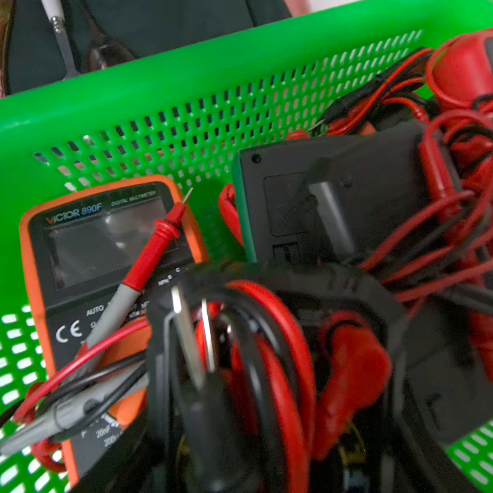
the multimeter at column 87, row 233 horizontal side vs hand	Left.
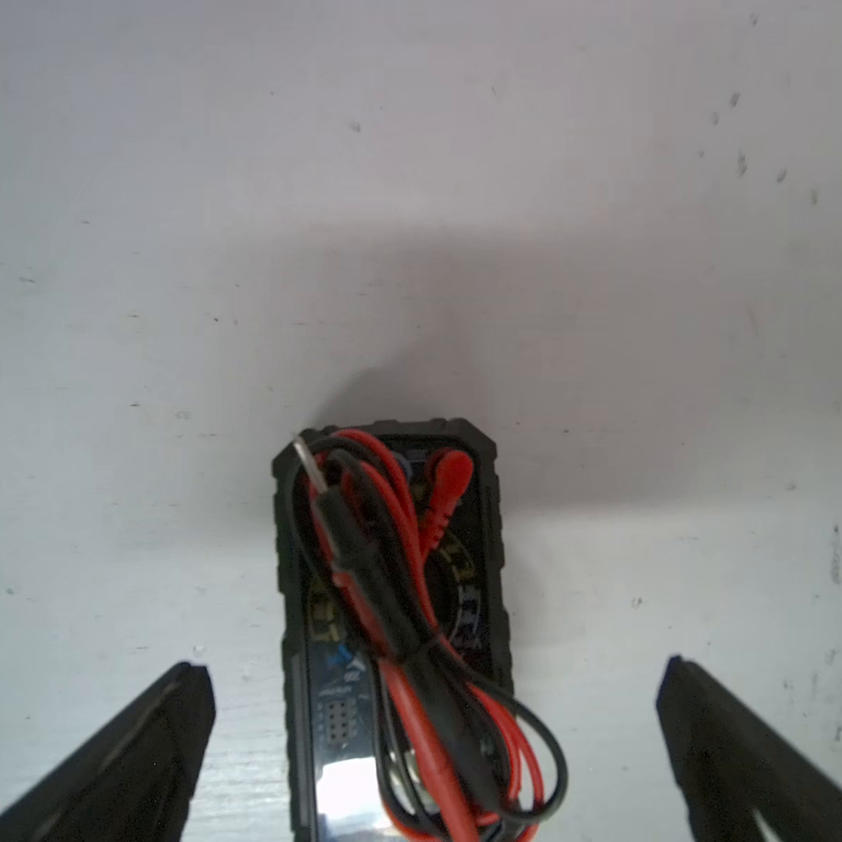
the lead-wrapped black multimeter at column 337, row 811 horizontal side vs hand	Left.
